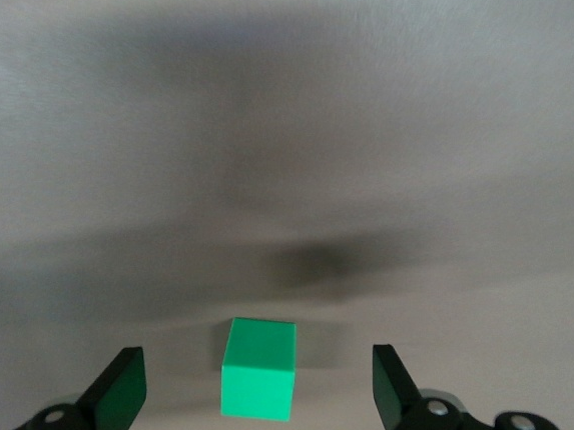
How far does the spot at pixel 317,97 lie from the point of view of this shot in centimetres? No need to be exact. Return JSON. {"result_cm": 17}
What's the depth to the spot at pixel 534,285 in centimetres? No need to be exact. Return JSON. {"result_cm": 21}
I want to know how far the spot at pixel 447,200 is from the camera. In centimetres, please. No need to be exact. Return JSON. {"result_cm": 19}
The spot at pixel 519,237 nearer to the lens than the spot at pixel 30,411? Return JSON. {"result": true}
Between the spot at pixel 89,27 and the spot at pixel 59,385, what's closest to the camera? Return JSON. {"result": "spot at pixel 89,27"}
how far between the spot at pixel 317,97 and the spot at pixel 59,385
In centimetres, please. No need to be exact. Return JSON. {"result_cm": 25}
